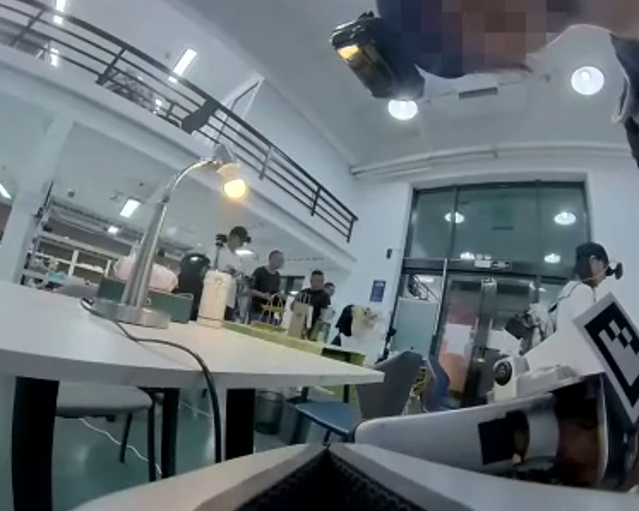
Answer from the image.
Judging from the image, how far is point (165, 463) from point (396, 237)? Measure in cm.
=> approx 523 cm
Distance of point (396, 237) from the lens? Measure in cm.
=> Close to 526 cm.
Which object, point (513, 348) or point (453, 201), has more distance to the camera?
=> Probably point (453, 201).
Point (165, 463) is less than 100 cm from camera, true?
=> yes
